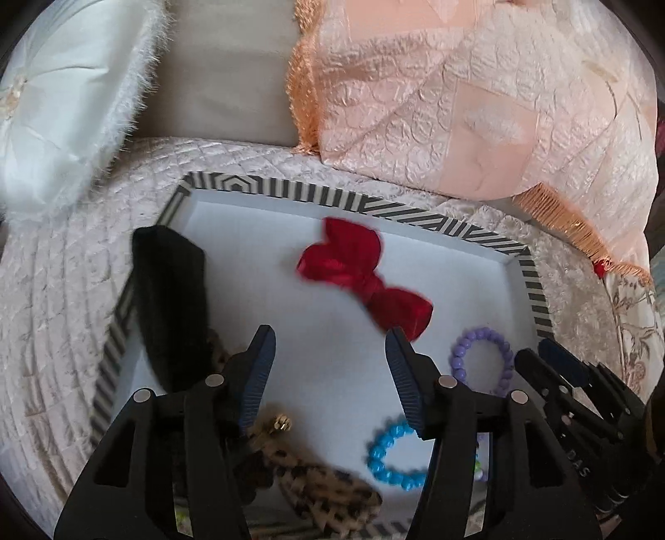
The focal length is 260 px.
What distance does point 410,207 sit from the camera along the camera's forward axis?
7.55 inches

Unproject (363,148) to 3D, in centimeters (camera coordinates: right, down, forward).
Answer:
(3.7, -13.6, 25.6)

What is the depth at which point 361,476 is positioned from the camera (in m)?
0.121

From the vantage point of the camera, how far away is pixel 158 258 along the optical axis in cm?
12.2

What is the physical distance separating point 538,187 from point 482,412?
316 millimetres

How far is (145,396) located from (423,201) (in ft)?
0.957

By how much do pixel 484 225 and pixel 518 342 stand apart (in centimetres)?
15.1

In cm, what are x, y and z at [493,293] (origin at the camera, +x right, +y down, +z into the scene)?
(15.9, 2.0, 21.0)

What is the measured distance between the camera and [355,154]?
0.261 meters

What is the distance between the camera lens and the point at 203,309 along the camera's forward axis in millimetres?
125

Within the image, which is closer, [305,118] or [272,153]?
[305,118]

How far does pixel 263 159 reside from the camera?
0.881ft

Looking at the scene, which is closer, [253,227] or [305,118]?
[253,227]

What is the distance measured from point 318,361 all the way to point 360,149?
220 mm

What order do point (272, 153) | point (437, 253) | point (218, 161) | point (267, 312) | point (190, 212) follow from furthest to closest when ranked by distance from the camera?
point (272, 153) > point (218, 161) > point (437, 253) > point (190, 212) > point (267, 312)

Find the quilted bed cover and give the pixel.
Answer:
(62, 291)

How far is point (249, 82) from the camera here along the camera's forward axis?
231mm

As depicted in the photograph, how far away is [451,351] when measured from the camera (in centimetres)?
17.4
